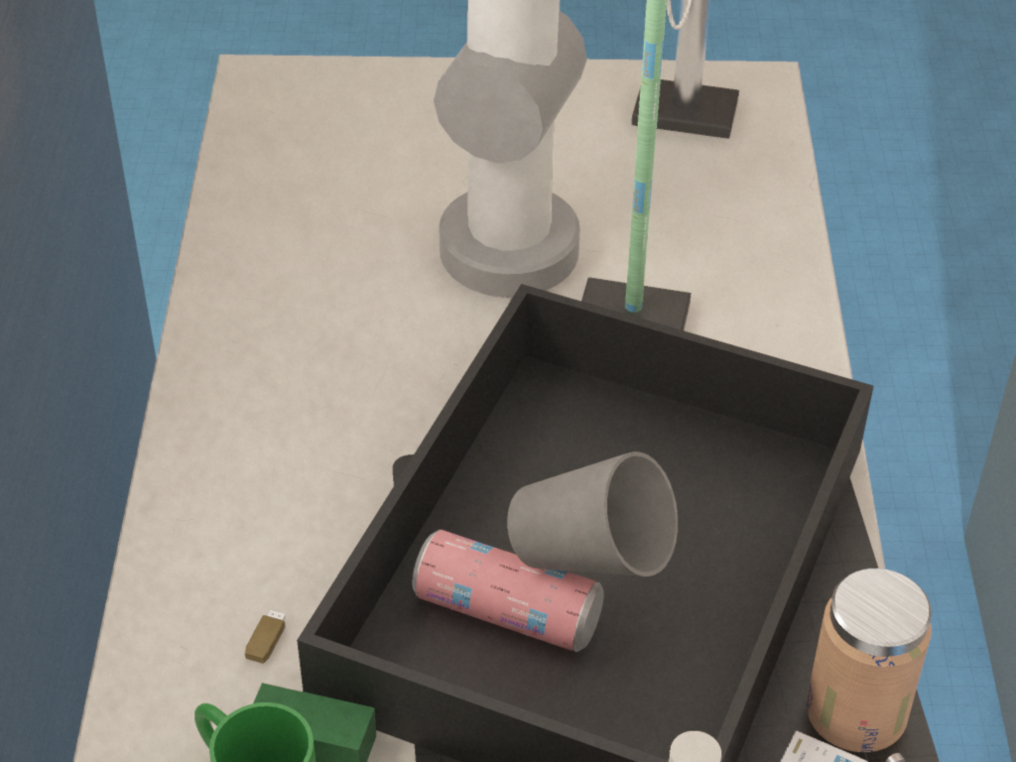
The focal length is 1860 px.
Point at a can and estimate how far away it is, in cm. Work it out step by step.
Location: (507, 590)
Endpoints: (416, 560), (597, 620)
Size in pixels = sqrt((597 - 416)^2 + (620 - 560)^2) = 191 px
Physical size: about 13.9 cm
Depth = focal length * physical size / size in pixels = 1860 * 13.9 / 191 = 135.4 cm
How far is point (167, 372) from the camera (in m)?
1.572
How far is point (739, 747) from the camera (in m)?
1.291
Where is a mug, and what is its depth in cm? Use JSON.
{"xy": [255, 733], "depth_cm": 125.8}
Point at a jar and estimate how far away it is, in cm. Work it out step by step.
Location: (869, 660)
Endpoints: (817, 647), (919, 672)
Size in pixels = sqrt((919 - 817)^2 + (672 - 647)^2) = 105 px
Physical size: about 6.9 cm
Depth = focal length * physical size / size in pixels = 1860 * 6.9 / 105 = 122.2 cm
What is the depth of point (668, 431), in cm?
152.3
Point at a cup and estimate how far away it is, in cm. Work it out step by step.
Location: (578, 519)
Endpoints: (510, 504), (676, 516)
Size in pixels = sqrt((676 - 510)^2 + (516 - 504)^2) = 166 px
Physical size: about 11.9 cm
Depth = focal length * physical size / size in pixels = 1860 * 11.9 / 166 = 133.3 cm
